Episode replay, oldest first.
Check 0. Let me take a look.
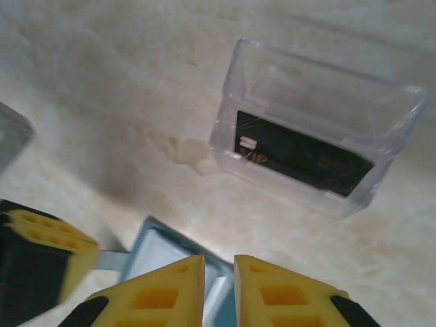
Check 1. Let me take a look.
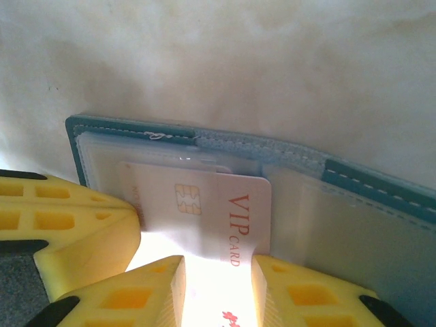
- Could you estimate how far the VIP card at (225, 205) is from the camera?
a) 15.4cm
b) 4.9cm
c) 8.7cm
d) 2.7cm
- c
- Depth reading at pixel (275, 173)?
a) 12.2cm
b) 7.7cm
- b
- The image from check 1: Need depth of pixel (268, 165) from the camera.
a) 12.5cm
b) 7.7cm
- b
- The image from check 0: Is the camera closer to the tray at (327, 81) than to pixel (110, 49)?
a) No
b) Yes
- b
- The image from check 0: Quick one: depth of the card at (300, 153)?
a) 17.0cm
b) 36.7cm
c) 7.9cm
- a
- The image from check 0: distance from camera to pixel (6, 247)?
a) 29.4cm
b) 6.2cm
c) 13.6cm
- c
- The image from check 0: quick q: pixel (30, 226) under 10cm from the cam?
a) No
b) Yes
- a
